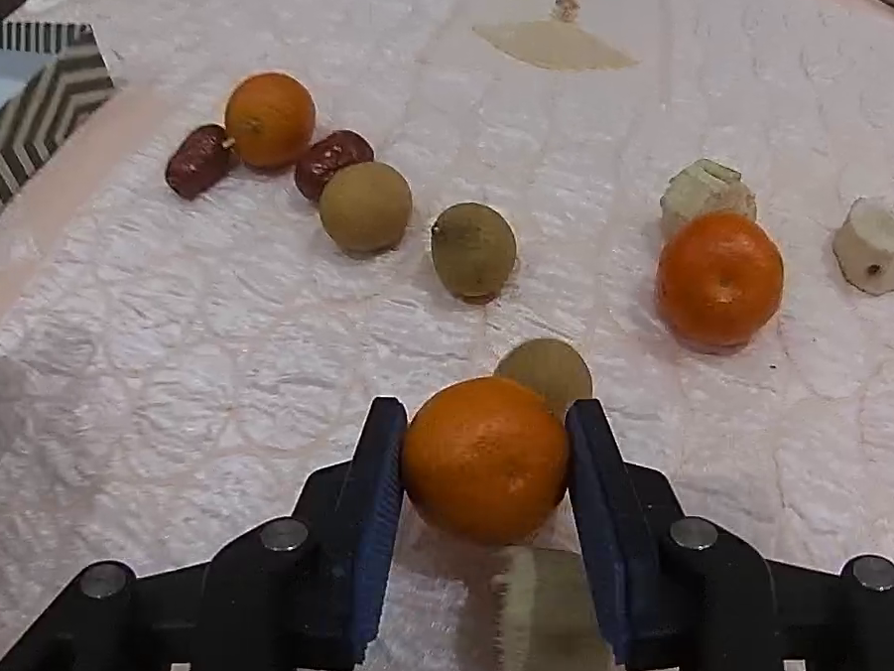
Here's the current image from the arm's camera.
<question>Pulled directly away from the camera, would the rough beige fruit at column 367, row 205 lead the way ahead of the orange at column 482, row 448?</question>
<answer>Yes.</answer>
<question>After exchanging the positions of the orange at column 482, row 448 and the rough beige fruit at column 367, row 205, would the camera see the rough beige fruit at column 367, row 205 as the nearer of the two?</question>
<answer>Yes.</answer>
